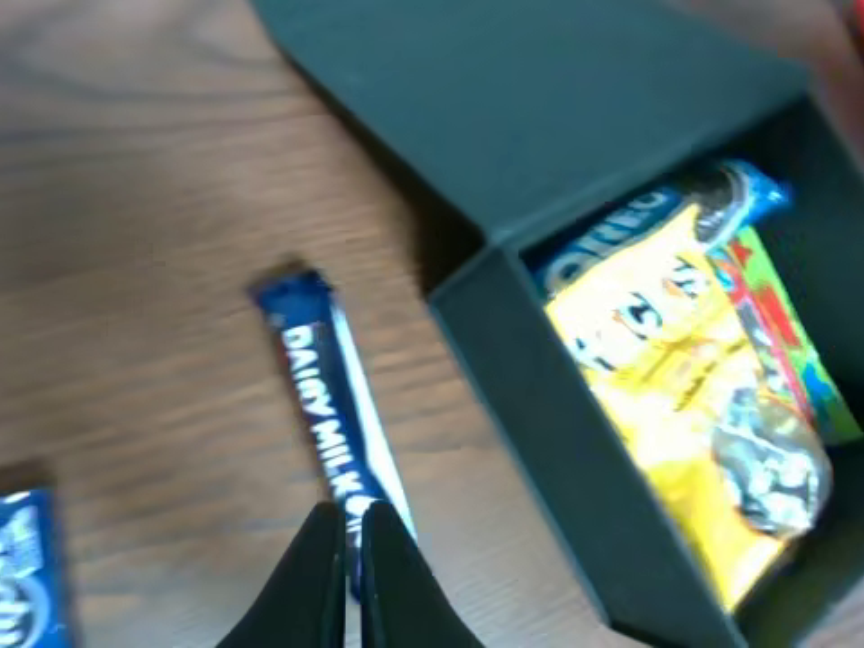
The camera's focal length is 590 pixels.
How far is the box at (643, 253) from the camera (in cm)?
27.7
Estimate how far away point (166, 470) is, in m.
0.250
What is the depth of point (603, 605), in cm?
27.6
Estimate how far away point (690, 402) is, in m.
0.251
